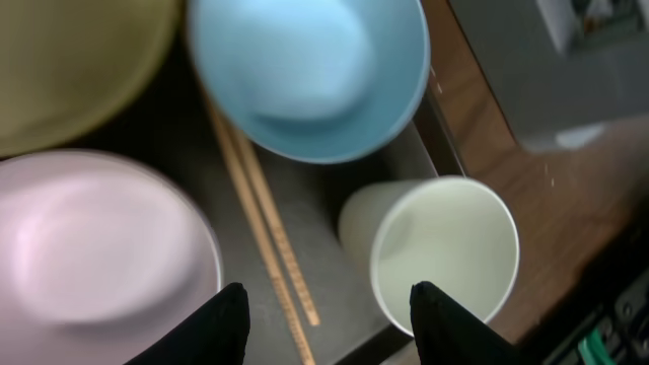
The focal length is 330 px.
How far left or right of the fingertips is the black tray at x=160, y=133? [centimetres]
left 9.5
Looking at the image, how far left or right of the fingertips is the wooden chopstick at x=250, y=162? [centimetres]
left 4.5
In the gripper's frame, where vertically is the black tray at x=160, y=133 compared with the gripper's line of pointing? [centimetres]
up 1.5
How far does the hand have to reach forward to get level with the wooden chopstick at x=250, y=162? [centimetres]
11.3
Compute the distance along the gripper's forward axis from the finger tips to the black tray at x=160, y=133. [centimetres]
11.0
